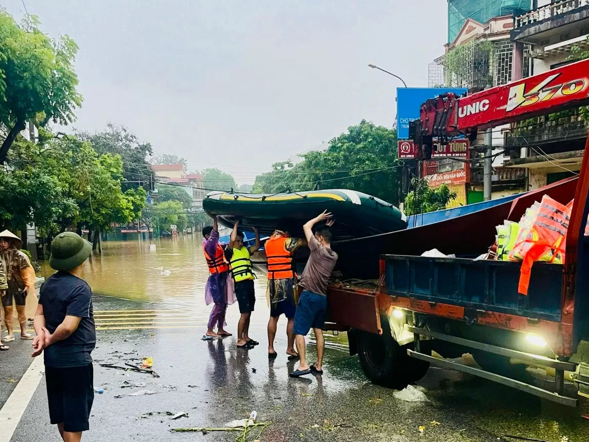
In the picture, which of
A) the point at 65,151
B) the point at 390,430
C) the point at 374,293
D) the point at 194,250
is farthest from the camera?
the point at 194,250

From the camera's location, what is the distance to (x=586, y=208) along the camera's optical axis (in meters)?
3.33

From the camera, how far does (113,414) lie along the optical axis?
4.61m

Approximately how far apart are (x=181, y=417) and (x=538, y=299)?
2.99m

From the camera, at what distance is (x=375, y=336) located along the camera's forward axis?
18.0 ft

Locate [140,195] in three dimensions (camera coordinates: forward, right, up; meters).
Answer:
(39.77, -11.49, 1.94)

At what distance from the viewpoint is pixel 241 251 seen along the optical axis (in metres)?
7.20

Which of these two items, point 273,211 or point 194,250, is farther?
point 194,250

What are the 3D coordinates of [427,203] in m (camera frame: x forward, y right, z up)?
(19.86, 4.92, 0.64)

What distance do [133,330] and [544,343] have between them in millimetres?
6729

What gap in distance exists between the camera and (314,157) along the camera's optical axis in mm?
35103

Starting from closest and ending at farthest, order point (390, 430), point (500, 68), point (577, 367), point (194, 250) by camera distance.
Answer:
point (577, 367) → point (390, 430) → point (500, 68) → point (194, 250)

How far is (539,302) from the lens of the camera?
359 cm

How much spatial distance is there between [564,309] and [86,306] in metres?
2.96

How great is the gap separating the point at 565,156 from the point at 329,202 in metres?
13.7

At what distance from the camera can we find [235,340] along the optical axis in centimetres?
770

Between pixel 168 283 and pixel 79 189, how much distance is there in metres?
13.1

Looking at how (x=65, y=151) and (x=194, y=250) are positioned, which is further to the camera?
(x=194, y=250)

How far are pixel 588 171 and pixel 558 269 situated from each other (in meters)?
0.65

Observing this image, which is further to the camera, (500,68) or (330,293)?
(500,68)

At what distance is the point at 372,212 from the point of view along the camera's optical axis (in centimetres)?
619

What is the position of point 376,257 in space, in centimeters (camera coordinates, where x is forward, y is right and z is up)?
(653, 100, -45)

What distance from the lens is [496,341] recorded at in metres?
4.07
